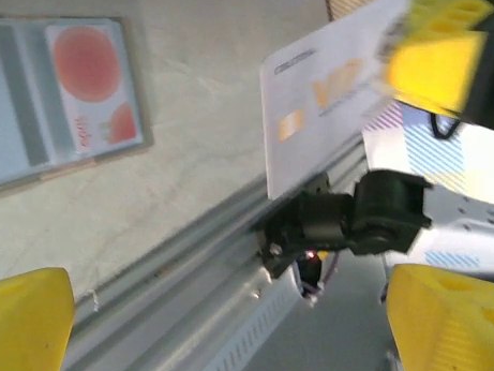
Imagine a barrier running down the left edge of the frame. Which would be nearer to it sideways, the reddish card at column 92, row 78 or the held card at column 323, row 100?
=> the reddish card
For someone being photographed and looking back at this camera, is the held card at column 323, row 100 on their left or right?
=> left
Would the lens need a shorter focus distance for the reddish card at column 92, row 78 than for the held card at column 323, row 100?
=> no
